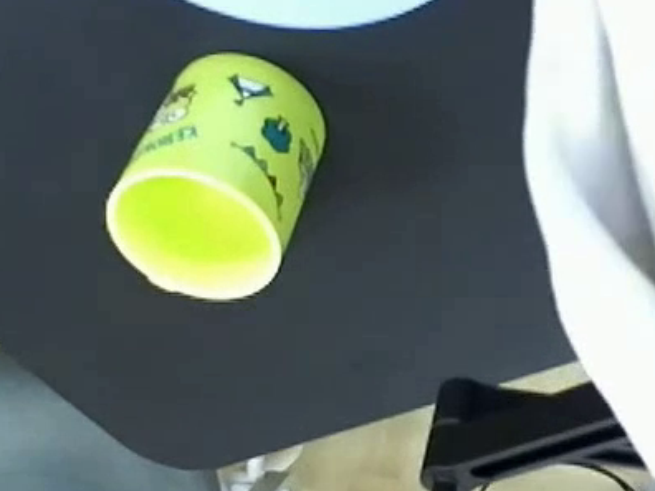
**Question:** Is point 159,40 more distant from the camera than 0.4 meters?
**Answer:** Yes

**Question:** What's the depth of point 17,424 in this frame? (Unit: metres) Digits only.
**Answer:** 1.588

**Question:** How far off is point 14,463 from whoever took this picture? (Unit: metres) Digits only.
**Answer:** 1.648

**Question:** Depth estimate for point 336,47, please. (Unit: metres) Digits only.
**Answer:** 0.642

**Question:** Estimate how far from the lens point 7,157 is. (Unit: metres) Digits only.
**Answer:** 0.762

